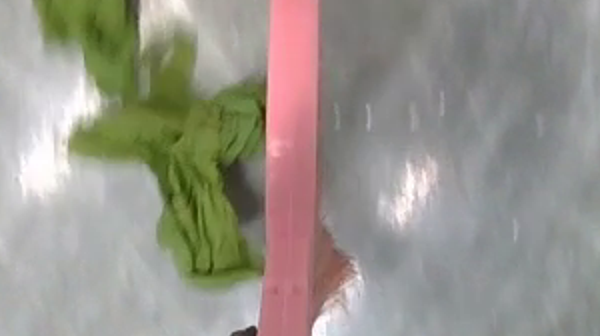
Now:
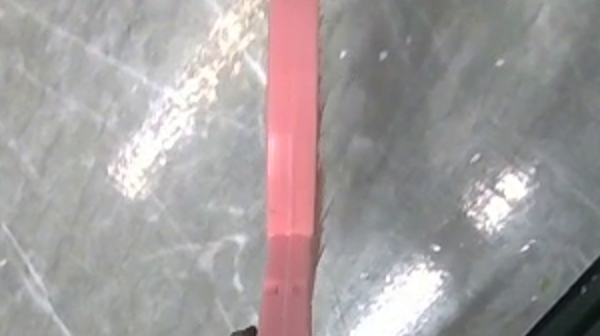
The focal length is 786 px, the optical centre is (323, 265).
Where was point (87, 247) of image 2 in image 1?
[68, 331]
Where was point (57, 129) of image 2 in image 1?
[31, 197]
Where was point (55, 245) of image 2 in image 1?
[29, 330]
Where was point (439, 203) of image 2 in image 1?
[470, 272]
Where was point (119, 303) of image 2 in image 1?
out of view
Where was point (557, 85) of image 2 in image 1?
[599, 148]
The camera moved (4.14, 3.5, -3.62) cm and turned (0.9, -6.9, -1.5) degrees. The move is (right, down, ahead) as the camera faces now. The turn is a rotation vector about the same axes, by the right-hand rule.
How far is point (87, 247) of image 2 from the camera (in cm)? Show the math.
In image 1: (68, 331)
Lens distortion: small
Corrected for the turn = (68, 331) rotated by (-0.9, 6.9, 1.5) degrees = (167, 336)
Disparity in y = 336 - 247 = 89 px
Pixels from centre = 336 - 265 = 71 px
Depth = (focal length * move down - pixels from centre * move ahead) / disparity = (786 * 3.5 - 71 * (-3.62)) / 89 = (2751 - (-257.02)) / 89 = 3008.02 / 89 = 33.8 cm
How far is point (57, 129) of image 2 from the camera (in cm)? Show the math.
In image 1: (31, 197)
Lens distortion: small
Corrected for the turn = (31, 197) rotated by (-0.9, 6.9, 1.5) degrees = (136, 206)
Disparity in x = 136 - 57 = 79 px
Pixels from centre = 136 - 323 = -187 px
Depth = (focal length * move right - pixels from centre * move ahead) / disparity = (786 * 4.14 - (-187) * (-3.62)) / 79 = (3254.04 - 676.94) / 79 = 2577.1 / 79 = 32.6 cm
